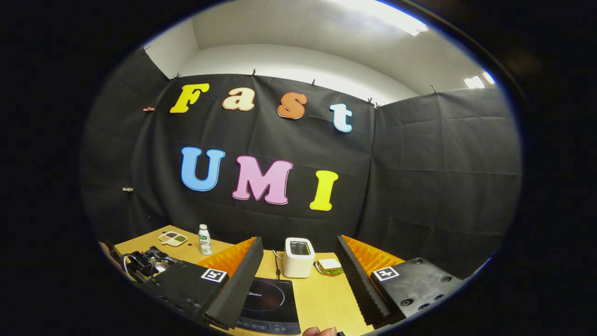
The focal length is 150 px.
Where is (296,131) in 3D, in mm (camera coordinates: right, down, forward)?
(-23, -339, 1081)

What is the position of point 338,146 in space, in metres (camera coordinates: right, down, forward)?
(0.303, -0.223, 1.129)

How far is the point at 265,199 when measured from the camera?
0.97m

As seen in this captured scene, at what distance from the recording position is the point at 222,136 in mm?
952

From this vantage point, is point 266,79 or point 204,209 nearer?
point 204,209

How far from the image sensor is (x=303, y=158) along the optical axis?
3.474ft

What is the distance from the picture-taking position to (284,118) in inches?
42.39

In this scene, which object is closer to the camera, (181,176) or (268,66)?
(181,176)

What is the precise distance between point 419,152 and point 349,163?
56.3 cm

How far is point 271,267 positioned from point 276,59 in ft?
6.87

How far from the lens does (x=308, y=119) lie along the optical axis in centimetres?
111.6

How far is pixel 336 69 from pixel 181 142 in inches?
77.15

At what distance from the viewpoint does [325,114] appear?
1.15 m

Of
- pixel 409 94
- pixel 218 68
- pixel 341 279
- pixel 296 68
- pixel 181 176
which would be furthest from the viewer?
pixel 409 94

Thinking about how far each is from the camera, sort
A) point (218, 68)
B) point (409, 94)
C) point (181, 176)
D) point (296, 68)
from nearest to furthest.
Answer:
1. point (181, 176)
2. point (218, 68)
3. point (296, 68)
4. point (409, 94)

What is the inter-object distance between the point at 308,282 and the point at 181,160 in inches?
45.02

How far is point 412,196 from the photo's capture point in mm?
786

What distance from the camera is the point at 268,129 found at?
1.03m

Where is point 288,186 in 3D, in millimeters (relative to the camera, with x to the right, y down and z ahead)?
(-75, 119, 1013)

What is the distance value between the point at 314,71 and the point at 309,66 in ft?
0.35

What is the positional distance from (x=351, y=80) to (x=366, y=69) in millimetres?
588

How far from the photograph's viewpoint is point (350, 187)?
1.11 m

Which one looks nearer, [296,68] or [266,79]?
[266,79]
